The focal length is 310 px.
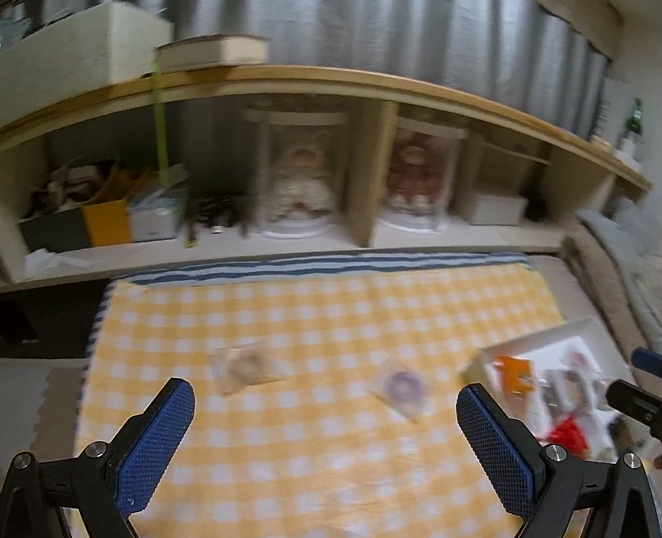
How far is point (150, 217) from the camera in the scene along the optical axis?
469 millimetres

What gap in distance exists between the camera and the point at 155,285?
15.83 inches

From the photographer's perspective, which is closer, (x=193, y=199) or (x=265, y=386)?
(x=265, y=386)

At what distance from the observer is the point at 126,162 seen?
55.2 centimetres

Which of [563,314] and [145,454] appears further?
[563,314]

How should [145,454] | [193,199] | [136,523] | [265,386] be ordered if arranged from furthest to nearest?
[193,199] > [265,386] > [136,523] > [145,454]

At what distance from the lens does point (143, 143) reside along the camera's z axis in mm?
554

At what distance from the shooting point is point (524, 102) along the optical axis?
2.331ft

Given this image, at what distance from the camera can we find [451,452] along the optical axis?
29.1 cm

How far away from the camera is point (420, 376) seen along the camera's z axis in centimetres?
36.2

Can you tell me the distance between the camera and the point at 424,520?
230 millimetres

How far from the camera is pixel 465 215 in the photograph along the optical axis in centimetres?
66.9

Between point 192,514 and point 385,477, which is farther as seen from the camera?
point 385,477

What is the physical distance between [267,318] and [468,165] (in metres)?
0.538

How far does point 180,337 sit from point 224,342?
5.6 centimetres

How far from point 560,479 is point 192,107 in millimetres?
716

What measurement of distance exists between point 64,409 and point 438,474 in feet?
2.326

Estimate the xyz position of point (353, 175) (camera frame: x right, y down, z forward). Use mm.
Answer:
(38, -160, 530)

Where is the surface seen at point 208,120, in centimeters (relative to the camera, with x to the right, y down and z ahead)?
(-25.0, -31.1, 57.4)

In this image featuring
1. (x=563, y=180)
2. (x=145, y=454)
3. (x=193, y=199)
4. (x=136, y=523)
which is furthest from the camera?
(x=563, y=180)

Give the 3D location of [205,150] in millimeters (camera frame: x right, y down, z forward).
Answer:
(-263, -255, 608)

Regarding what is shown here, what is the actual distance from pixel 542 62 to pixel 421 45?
0.426m

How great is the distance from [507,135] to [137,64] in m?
0.814
